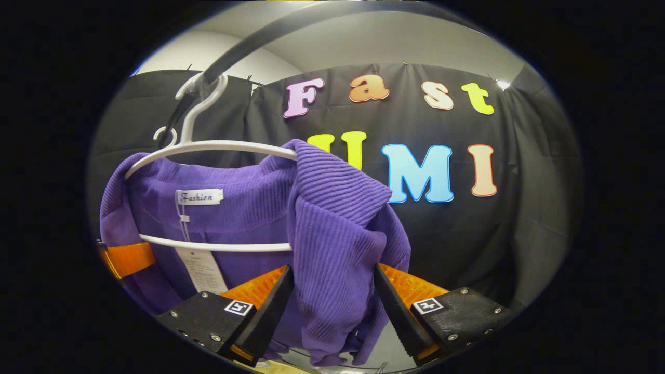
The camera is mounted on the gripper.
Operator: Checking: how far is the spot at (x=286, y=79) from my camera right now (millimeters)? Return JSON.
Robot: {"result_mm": 994}
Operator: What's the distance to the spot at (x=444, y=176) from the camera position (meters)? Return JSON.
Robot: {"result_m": 0.666}
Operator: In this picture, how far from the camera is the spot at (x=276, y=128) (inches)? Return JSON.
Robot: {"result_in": 40.5}
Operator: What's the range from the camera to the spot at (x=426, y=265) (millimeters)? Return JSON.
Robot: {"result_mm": 695}
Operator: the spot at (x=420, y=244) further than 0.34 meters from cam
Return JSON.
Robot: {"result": true}
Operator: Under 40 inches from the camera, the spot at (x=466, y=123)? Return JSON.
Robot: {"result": true}
